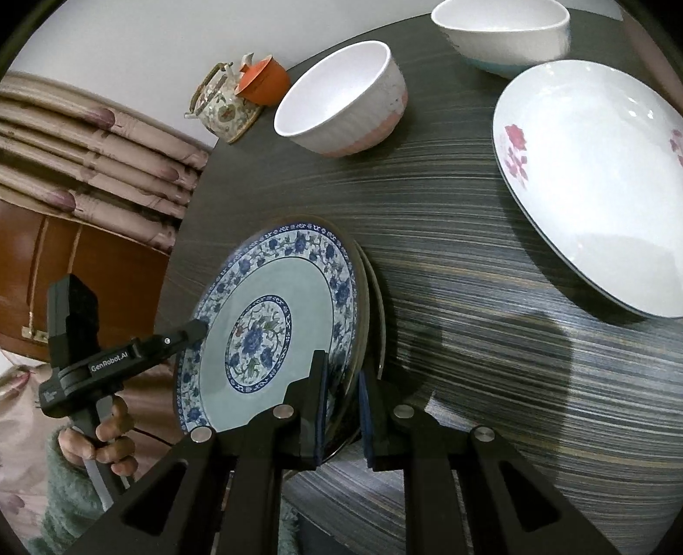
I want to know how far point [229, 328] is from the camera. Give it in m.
The distance from the camera to point [229, 328] is 0.208 meters.

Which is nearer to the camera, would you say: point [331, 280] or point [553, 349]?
The nearer to the camera, of point [331, 280] and point [553, 349], is point [553, 349].

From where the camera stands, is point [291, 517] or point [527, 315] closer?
For point [291, 517] versus point [527, 315], closer to the camera is point [527, 315].

